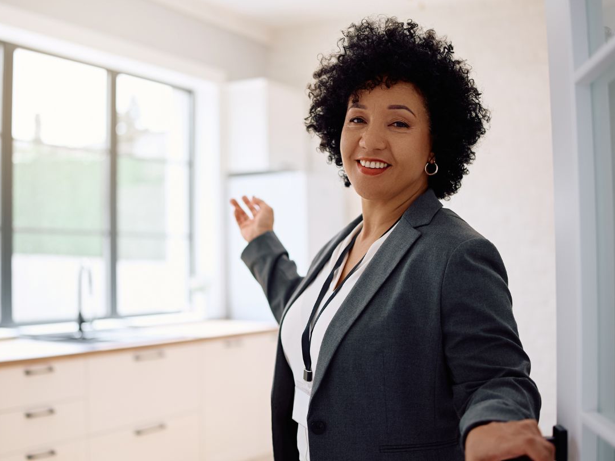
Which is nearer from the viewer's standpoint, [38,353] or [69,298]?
[38,353]

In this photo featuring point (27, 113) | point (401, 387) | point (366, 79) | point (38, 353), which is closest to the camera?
point (401, 387)

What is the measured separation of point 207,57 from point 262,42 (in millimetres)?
737

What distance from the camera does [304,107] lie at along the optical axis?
17.5ft

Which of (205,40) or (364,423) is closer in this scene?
(364,423)

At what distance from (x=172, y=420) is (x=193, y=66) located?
98.4 inches

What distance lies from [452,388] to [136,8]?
3864 millimetres

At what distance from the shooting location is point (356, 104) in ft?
4.95

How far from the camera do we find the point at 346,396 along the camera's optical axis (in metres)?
1.25

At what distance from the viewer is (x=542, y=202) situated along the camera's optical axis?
15.7 ft

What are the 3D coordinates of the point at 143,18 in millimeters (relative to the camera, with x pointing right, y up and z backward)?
(-1062, 1378, -4438)

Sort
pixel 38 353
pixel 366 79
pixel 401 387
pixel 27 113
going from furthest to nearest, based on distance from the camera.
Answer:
pixel 27 113 → pixel 38 353 → pixel 366 79 → pixel 401 387

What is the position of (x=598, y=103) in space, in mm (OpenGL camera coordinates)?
(376, 165, -942)

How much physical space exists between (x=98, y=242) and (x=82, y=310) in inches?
19.3

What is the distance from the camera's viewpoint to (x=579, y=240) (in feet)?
3.19

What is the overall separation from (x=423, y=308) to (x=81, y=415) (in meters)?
2.30

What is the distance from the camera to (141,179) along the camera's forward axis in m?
4.75

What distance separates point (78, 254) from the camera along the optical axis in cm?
425

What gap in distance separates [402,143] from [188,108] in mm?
3959

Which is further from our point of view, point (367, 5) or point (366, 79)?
point (367, 5)

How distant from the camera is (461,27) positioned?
5.02 metres

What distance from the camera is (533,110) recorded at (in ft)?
15.8

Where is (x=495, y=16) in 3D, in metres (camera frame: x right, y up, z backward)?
(1.28, 1.47, -4.92)
